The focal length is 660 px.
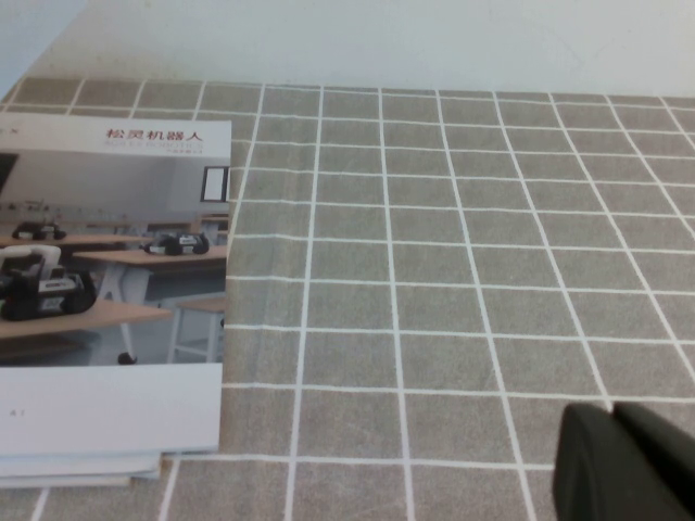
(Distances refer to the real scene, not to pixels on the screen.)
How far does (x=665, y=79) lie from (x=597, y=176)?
0.155m

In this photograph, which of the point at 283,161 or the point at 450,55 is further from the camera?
the point at 450,55

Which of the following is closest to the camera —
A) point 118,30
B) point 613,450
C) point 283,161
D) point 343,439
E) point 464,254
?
point 613,450

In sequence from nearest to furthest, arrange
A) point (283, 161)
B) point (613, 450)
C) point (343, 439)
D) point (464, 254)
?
1. point (613, 450)
2. point (343, 439)
3. point (464, 254)
4. point (283, 161)

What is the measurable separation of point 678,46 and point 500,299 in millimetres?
318

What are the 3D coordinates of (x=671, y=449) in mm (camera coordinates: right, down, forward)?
(47, 25, 96)

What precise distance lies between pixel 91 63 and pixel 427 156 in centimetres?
28.7

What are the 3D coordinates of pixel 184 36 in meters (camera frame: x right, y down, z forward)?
(-0.127, -0.189, 0.526)

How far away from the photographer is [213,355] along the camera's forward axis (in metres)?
0.315

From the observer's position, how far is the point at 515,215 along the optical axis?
42.9cm

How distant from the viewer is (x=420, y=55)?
53.9 cm

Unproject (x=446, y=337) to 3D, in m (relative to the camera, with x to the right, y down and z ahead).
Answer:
(0.053, 0.032, 0.343)

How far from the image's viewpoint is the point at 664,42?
53.4 cm

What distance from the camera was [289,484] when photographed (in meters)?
0.272

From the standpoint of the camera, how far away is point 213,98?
0.530 metres

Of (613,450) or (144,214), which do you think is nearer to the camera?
(613,450)

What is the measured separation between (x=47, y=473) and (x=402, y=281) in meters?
0.201

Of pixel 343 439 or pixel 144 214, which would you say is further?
pixel 144 214

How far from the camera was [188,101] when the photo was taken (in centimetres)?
52.4

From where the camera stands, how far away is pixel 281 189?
43.9 centimetres

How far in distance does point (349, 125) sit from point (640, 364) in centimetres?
27.8

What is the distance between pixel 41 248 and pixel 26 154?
10.8cm

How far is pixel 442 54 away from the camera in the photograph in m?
0.539
